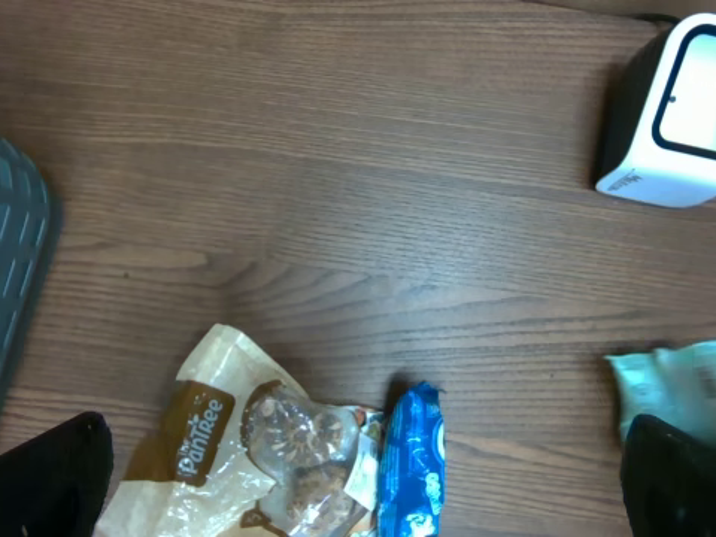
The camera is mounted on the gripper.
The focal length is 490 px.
The TCP reaches the blue Oreo pack after a tool-frame translation of 3.7 cm to the right, 20.5 cm down and 18.3 cm forward.
From the hand camera's perspective, the packet at (x=254, y=467) is offset from the gripper centerline by 20.9 cm down.
The packet at (x=254, y=467) lies to the gripper's left.
Along where the gripper points, the separation between its tips and the packet at (x=254, y=467) is 17.9 cm.
